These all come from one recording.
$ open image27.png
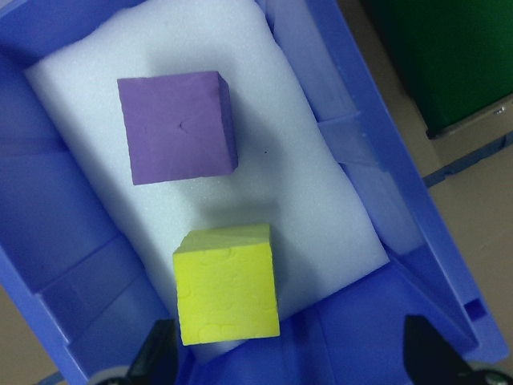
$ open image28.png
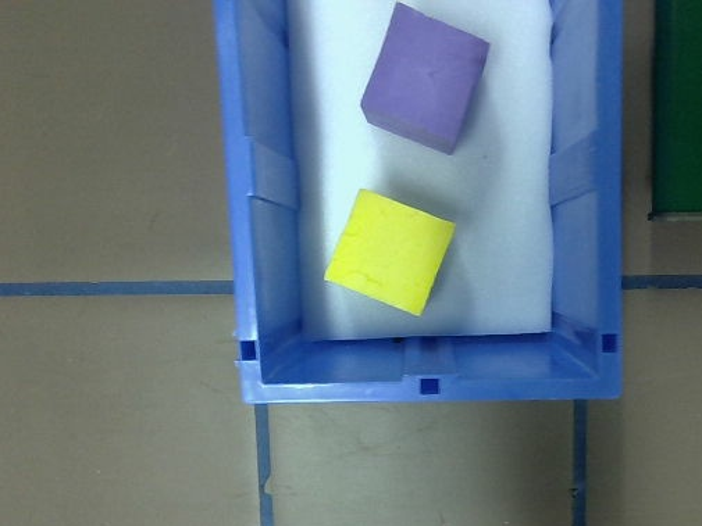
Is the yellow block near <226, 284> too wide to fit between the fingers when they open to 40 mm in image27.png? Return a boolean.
true
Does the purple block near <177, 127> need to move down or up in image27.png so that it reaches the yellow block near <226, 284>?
down
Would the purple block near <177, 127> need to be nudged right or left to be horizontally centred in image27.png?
right
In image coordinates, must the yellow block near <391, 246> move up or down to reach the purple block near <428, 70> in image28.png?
up
